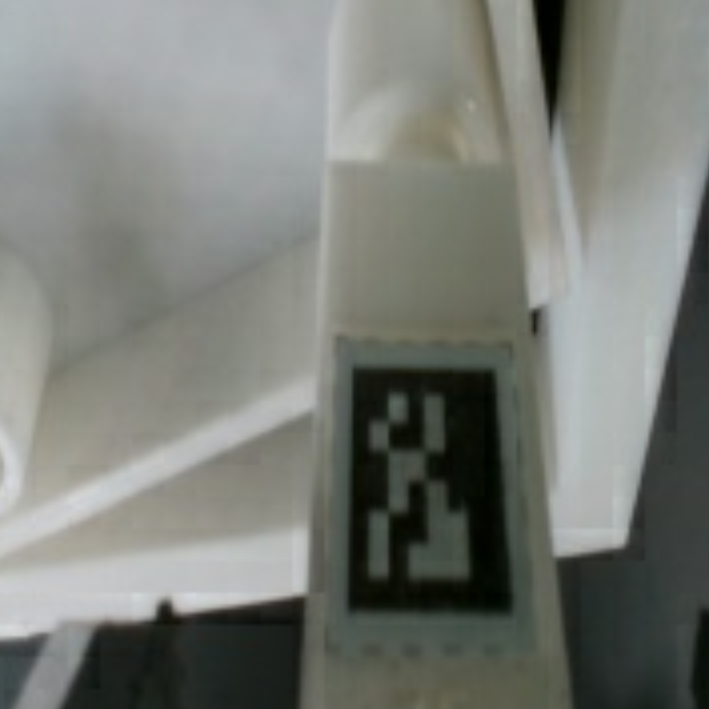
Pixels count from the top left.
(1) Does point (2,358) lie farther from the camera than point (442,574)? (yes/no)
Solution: Yes
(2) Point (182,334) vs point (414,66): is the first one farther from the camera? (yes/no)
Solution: Yes
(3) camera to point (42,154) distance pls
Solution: Around 148 mm
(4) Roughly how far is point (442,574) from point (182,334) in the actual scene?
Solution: Around 105 mm
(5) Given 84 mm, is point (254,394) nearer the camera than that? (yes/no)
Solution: No
